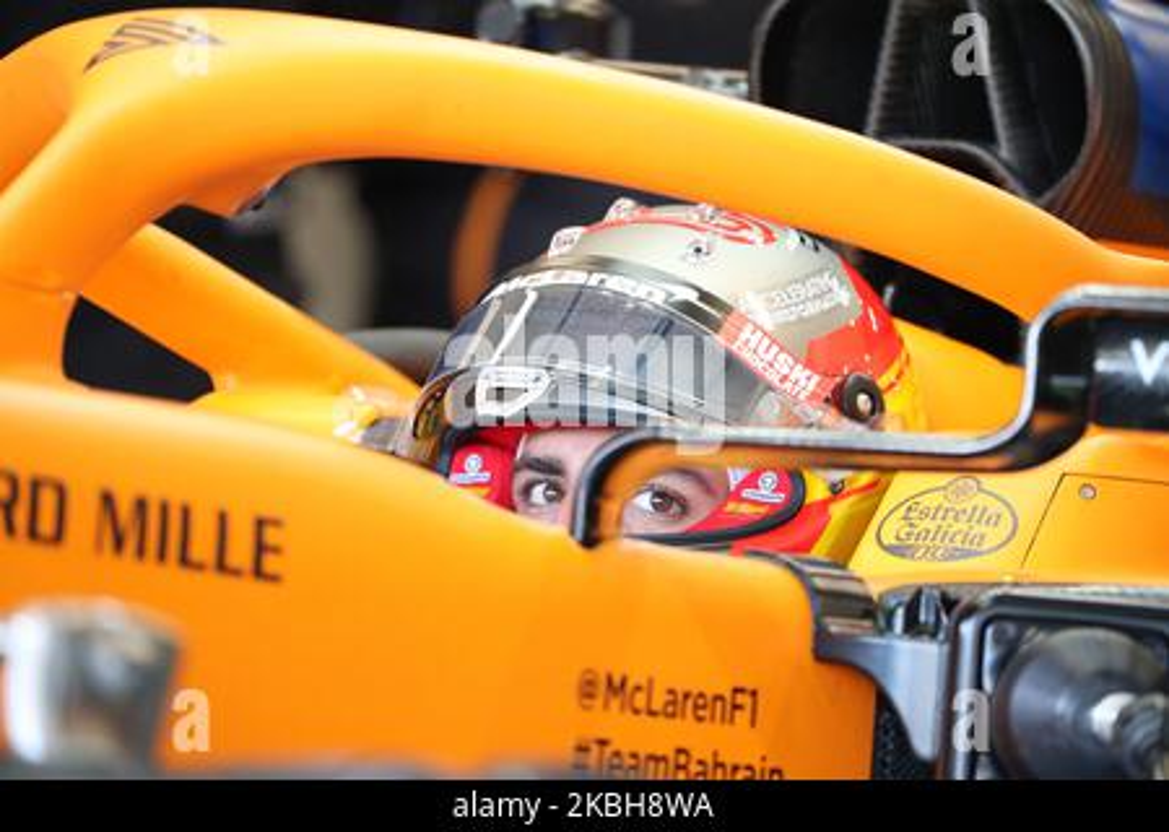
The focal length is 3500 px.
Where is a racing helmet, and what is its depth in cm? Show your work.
Position in the image: (676, 362)
Edges: (448, 352), (910, 378)
Apparent size = √((910 - 448)² + (378 - 352)²) = 463 px
True size ≈ 27.5 cm
Distance = focal length × true size / apparent size = 3500 × 27.5 / 463 = 207.9 cm
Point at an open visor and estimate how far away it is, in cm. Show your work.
Position in the image: (622, 357)
Edges: (450, 347), (835, 383)
Apparent size = √((835 - 450)² + (383 - 347)²) = 387 px
True size ≈ 22.6 cm
Distance = focal length × true size / apparent size = 3500 × 22.6 / 387 = 204.4 cm
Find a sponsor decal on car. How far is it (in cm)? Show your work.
Position in the image: (949, 523)
Edges: (879, 534), (1014, 513)
Apparent size = √((1014 - 879)² + (534 - 513)²) = 137 px
True size ≈ 8.0 cm
Distance = focal length × true size / apparent size = 3500 × 8.0 / 137 = 204.4 cm
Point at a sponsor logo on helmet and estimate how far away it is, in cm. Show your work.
Position in the image: (601, 282)
Edges: (500, 284), (697, 292)
Apparent size = √((697 - 500)² + (292 - 284)²) = 197 px
True size ≈ 11.6 cm
Distance = focal length × true size / apparent size = 3500 × 11.6 / 197 = 206.1 cm
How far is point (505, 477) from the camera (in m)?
2.15
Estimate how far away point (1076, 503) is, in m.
1.99
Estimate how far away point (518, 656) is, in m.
1.60
